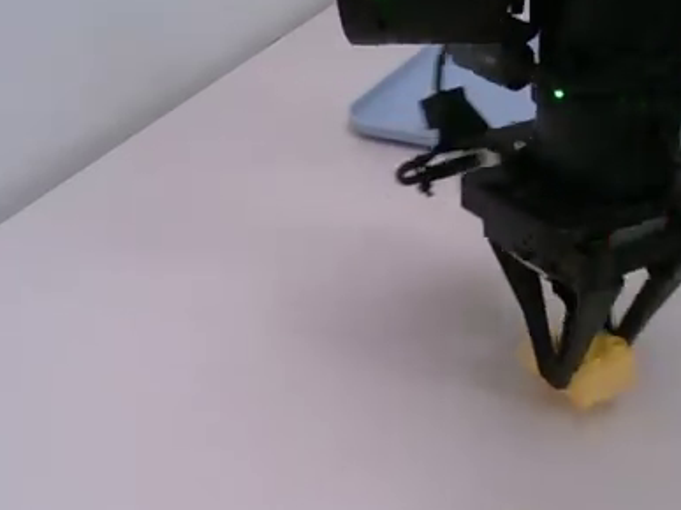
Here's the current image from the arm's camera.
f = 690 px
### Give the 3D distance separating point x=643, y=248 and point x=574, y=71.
0.071 m

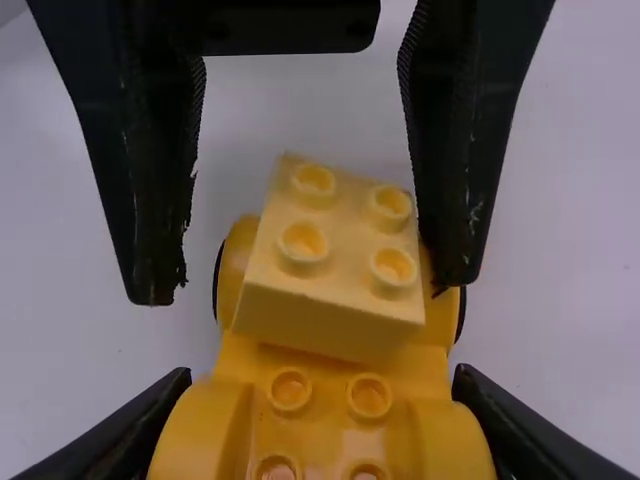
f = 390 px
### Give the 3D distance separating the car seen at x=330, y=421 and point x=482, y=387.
0.031 m

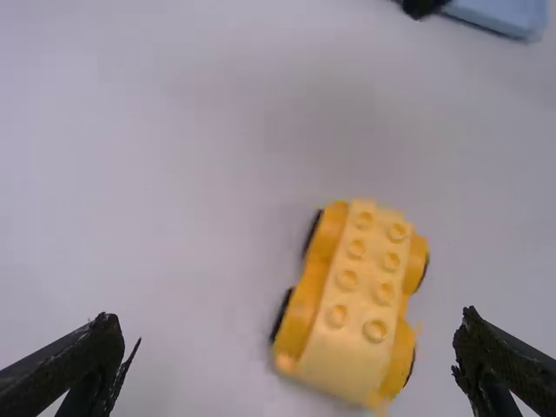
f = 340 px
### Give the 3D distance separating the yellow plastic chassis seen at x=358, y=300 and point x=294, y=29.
0.268 m

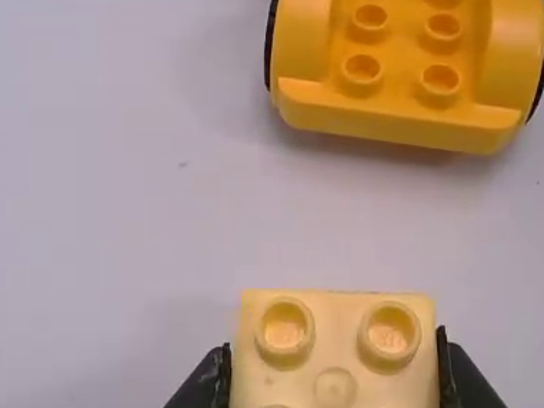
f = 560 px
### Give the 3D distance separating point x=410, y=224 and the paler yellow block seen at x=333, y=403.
0.051 m

